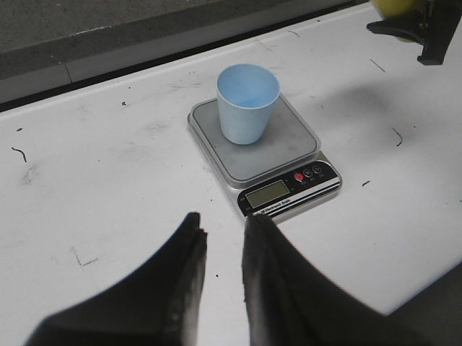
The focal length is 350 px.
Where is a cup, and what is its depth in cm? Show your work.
Position in the image: (247, 88)
Endpoints: (247, 64), (247, 143)
Apparent span = 143 - 64 = 79 px
Physical span ~ 9.8 cm
Distance = focal length * physical span / apparent span = 350 * 9.8 / 79 = 43.4 cm
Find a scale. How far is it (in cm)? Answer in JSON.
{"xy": [279, 176], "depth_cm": 45.3}
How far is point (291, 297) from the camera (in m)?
0.073
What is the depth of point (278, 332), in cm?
7.8
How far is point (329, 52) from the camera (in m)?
0.651
